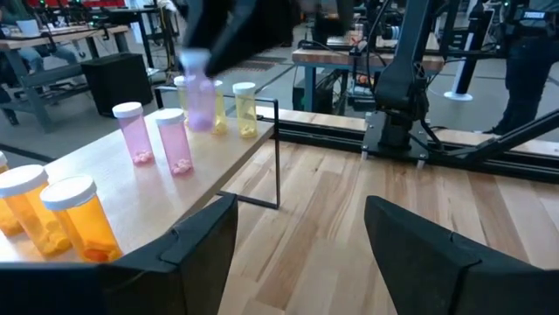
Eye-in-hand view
> A gripper starting at the camera moves straight at a fixed speed. Which of the yellow medicine bottle at 24,180 or the pink bottle at 127,112 takes more time to reach?
A) the yellow medicine bottle B) the pink bottle
B
> If the photo were read like a map with north at the top, which of the pink bottle at 127,112 or the yellow medicine bottle at 24,180 would be further north?
A) the pink bottle B) the yellow medicine bottle
A
